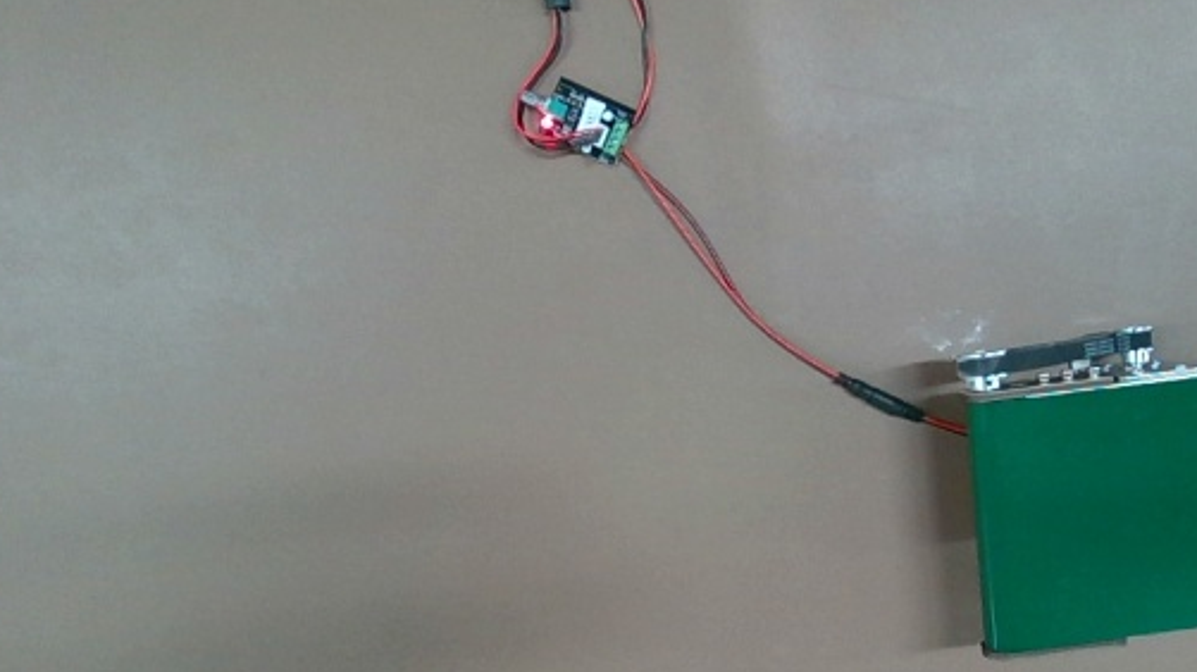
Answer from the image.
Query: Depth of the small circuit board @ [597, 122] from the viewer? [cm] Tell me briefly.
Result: The small circuit board @ [597, 122] sits 54.3 cm from the camera.
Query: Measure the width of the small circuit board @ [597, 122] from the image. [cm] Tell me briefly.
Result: The real width of the small circuit board @ [597, 122] is roughly 3.5 cm.
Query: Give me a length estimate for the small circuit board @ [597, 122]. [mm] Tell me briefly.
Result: The length of the small circuit board @ [597, 122] is about 52 mm.
